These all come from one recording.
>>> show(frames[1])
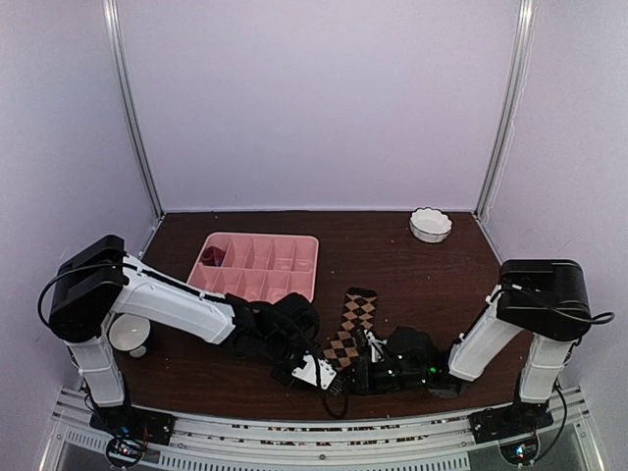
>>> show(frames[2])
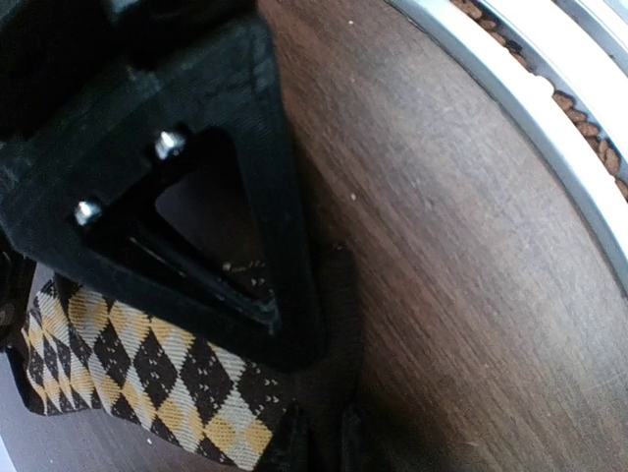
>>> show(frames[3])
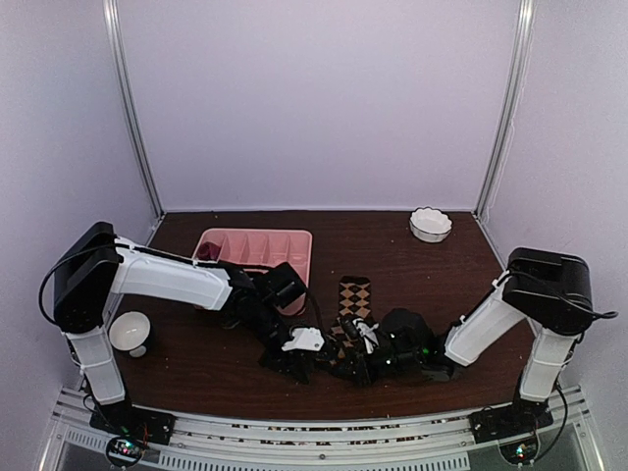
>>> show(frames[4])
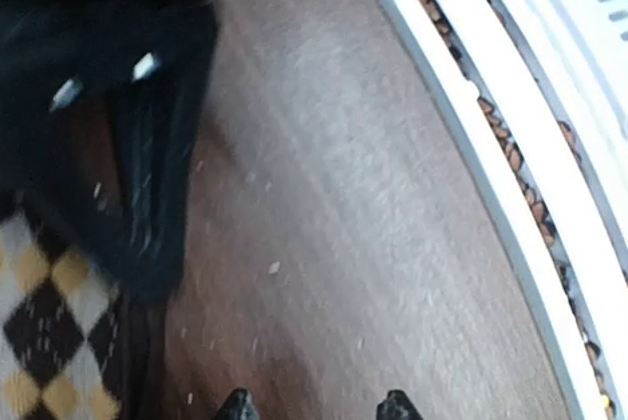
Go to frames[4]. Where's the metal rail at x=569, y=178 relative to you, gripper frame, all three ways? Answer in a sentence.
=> The move is 3.8 inches to the right, 0.9 inches up and 3.0 inches forward.
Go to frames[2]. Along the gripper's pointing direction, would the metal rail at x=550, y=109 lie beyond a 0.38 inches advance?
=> Yes
